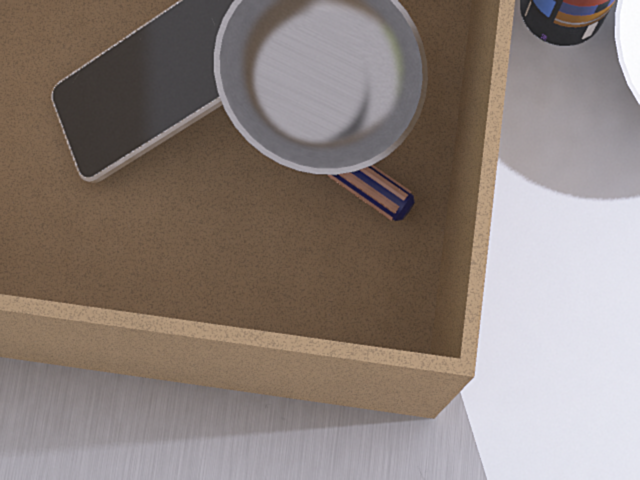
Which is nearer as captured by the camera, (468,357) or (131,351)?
(468,357)

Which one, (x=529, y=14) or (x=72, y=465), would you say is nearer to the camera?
(x=72, y=465)

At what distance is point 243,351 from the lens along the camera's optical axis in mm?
510

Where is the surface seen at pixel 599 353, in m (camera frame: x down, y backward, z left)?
(0.066, -0.662, -0.161)

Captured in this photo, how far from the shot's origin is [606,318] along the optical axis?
66.7 cm

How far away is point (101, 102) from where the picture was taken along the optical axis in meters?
0.67

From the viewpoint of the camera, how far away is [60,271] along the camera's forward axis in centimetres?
66.9

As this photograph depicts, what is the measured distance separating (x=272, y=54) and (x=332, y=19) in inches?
1.55

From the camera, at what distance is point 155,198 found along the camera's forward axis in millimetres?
681

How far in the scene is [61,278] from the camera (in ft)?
2.19

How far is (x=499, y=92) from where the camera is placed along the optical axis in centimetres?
52.0

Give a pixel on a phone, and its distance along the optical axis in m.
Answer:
(141,88), 0.663 m

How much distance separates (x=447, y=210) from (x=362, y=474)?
0.529 feet

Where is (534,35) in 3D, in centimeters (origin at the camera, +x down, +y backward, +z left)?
(-12.6, -70.8, -13.3)

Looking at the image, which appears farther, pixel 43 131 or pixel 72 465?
pixel 43 131

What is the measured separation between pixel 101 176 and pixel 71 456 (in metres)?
0.16

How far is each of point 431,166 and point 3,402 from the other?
0.28 m

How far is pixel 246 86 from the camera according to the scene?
2.022 feet
